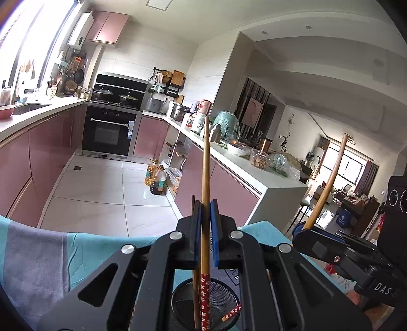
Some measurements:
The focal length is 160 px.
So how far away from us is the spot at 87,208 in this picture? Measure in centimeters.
108.4
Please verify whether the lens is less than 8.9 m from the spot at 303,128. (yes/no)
yes
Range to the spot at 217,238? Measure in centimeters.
7.6
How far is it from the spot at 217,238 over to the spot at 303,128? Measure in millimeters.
6028
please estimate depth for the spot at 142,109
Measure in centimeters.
221.5
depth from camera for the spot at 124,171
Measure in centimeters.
193.3
